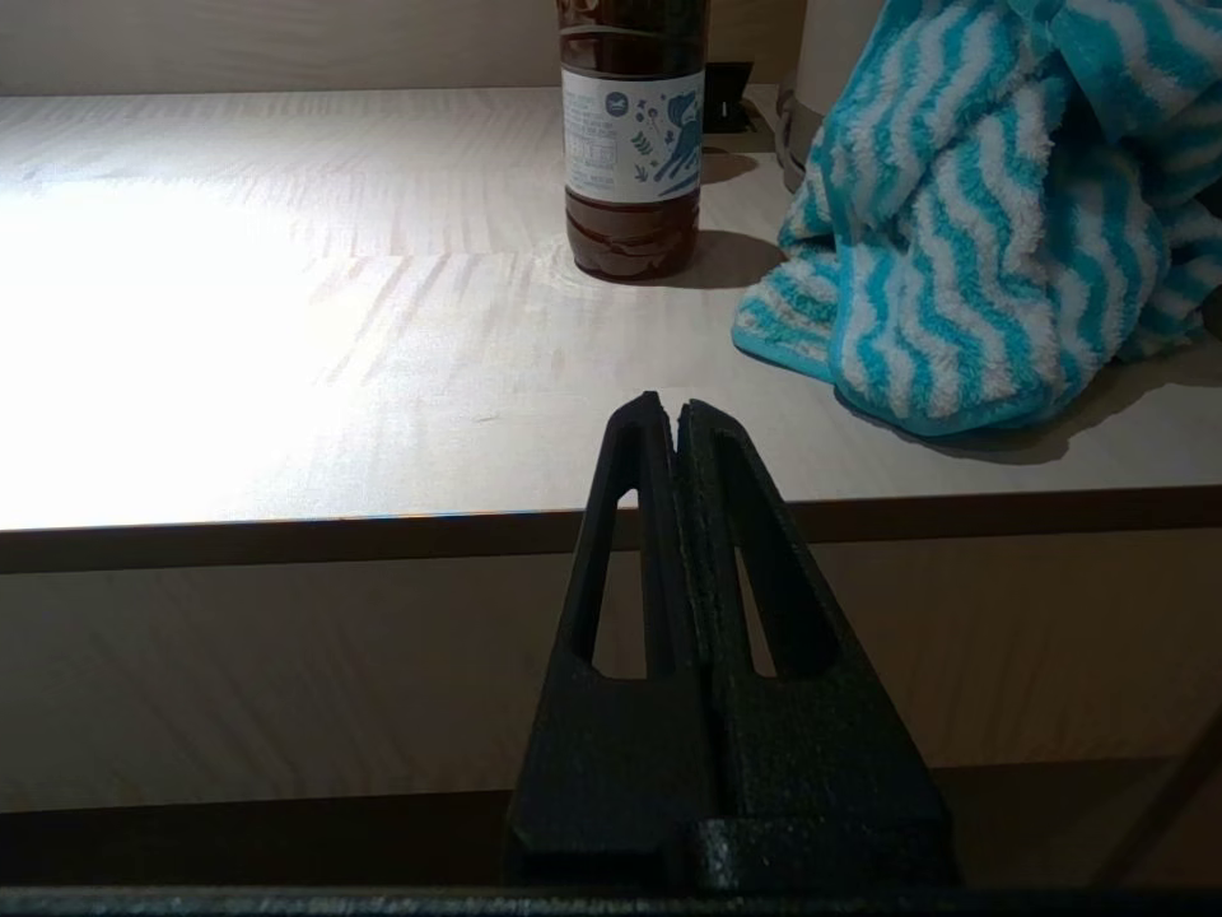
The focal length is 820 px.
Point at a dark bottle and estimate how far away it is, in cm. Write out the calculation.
Position in the image: (632, 40)
Opposite edges: (565, 140), (702, 140)
Apparent size = 702 - 565 = 137 px
Real size ≈ 6.2 cm
Distance = focal length · real size / apparent size = 820 · 6.2 / 137 = 37.1 cm
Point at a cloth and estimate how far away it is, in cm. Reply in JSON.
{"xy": [1011, 256], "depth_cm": 28.3}
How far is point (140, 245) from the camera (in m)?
0.448
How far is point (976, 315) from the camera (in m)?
0.290
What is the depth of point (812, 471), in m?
0.290
